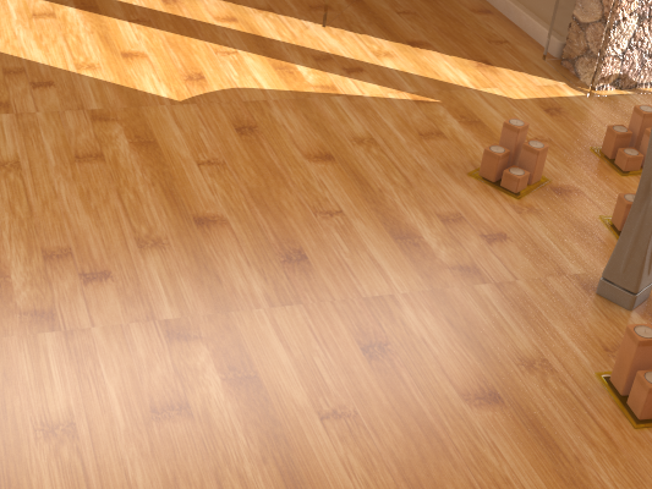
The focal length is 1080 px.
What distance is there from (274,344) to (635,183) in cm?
109

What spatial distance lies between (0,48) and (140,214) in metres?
0.89

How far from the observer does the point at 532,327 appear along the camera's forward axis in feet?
6.69

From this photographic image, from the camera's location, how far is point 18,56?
9.07 ft

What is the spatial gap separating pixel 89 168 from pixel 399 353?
841 millimetres

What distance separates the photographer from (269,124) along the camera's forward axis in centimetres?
260

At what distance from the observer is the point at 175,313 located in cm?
194

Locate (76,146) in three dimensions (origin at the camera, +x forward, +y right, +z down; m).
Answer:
(2.41, -0.56, -0.22)

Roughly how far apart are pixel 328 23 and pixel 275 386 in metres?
1.57

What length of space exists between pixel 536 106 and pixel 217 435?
59.7 inches

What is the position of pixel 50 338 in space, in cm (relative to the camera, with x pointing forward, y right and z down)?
(184, -47, 16)

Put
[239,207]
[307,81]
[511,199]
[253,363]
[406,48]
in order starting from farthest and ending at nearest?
[406,48] > [307,81] > [511,199] > [239,207] > [253,363]

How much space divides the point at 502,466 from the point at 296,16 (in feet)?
6.05

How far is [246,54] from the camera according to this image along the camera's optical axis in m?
2.94

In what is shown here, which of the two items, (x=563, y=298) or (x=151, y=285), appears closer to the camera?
(x=151, y=285)

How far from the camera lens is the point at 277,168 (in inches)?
95.6

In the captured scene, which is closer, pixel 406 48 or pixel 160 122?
pixel 160 122

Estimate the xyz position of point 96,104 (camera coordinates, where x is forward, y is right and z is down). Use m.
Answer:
(2.59, -0.56, -0.34)

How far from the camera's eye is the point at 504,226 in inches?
91.7

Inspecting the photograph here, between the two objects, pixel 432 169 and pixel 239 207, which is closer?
pixel 239 207

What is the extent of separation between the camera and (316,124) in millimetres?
2632

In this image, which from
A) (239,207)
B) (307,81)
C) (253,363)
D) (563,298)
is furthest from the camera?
(307,81)

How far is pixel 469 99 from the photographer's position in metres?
2.85
